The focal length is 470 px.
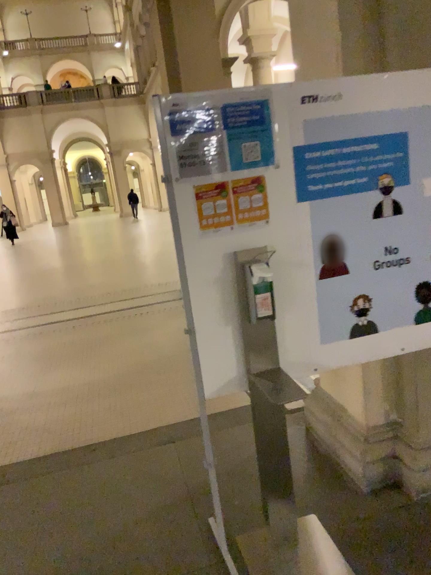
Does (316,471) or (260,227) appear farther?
(316,471)

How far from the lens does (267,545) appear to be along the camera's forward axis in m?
2.10

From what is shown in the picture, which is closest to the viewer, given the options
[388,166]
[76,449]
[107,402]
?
[388,166]

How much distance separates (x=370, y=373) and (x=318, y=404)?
21.2 inches

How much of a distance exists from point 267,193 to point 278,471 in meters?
1.62

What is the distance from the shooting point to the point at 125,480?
107 inches

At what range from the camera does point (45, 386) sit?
425cm

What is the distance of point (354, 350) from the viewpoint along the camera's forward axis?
209cm

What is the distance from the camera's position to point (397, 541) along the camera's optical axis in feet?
6.70

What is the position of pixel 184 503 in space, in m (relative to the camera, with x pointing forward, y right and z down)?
(2.46, -0.16, 1.15)

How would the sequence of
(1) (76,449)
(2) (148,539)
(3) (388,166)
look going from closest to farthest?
1. (3) (388,166)
2. (2) (148,539)
3. (1) (76,449)

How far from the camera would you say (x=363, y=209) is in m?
1.97

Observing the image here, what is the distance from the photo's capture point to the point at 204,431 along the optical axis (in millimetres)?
2039

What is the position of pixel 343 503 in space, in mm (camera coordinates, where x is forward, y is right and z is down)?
(2307, 627, 1079)

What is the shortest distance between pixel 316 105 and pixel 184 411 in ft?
7.87

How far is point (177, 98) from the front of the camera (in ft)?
5.64

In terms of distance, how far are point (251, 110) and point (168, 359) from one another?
10.5 ft

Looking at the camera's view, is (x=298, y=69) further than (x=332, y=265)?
Yes

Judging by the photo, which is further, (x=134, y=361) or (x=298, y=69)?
(x=134, y=361)

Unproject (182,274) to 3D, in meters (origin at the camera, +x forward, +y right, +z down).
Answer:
(1.85, -0.13, -0.03)

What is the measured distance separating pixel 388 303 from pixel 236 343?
2.32 feet

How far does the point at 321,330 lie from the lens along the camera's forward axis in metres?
2.02

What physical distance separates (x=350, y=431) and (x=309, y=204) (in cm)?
128
